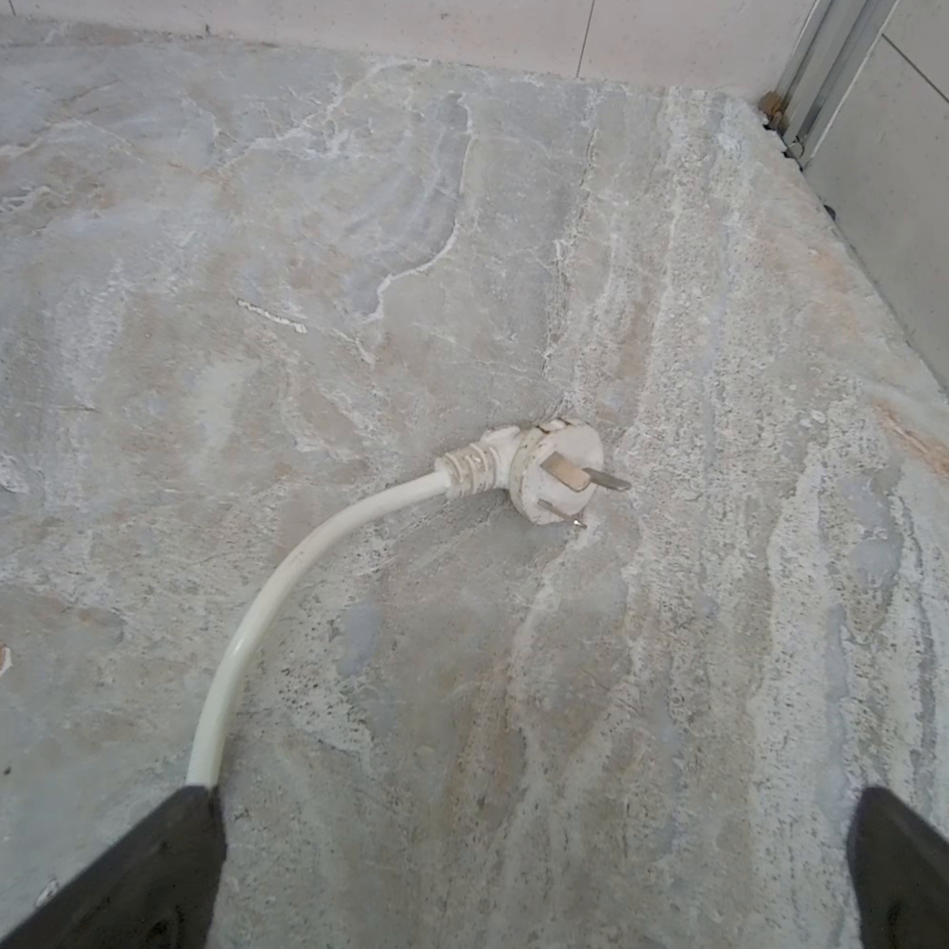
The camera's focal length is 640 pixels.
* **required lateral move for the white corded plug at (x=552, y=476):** right
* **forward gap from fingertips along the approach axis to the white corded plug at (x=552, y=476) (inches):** 4.4
